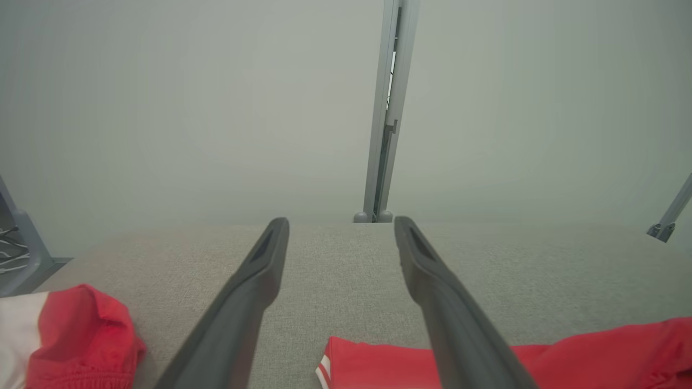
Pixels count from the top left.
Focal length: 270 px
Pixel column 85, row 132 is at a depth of 60.8 cm.
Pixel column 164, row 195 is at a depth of 70.0 cm.
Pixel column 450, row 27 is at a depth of 57.1 cm.
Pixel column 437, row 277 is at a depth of 7.3 cm.
